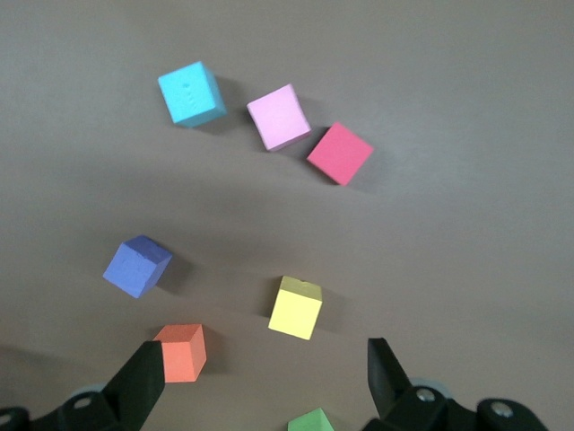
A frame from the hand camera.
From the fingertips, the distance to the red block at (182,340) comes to 14.8 inches.
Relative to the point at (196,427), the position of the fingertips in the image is higher.
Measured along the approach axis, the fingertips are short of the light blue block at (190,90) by 11.6 inches.
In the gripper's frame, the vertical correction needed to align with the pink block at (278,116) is 6.0 inches up.
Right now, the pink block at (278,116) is 12.9 inches from the gripper tips.
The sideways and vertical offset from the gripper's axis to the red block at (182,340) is 5.4 inches to the left and 6.0 inches down.
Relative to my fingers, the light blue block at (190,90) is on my left.
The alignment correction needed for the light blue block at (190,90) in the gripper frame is 4.3 inches to the left and 7.3 inches up.
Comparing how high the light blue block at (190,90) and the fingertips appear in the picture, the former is higher.
